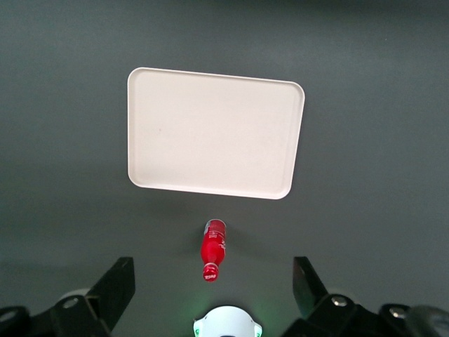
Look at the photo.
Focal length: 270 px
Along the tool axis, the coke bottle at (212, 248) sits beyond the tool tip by 37.8 centimeters.
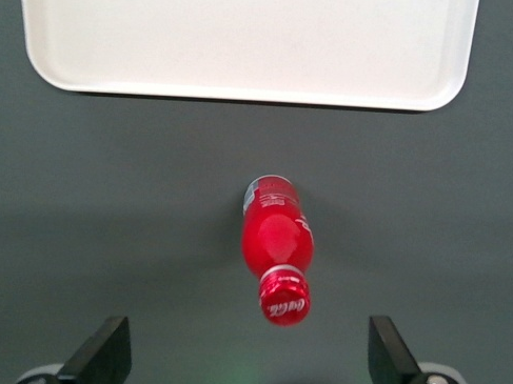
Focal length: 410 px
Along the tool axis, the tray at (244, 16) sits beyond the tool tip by 21.8 centimeters.
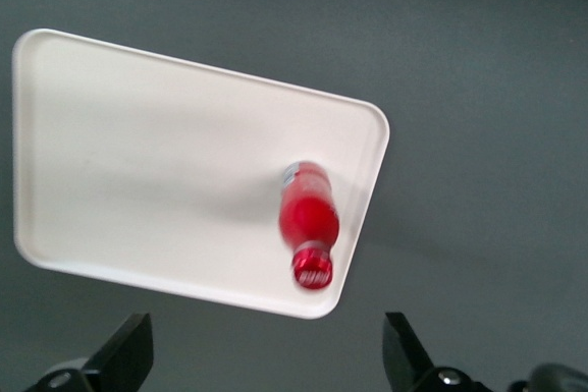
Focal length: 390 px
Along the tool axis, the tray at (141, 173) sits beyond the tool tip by 27.9 centimeters.
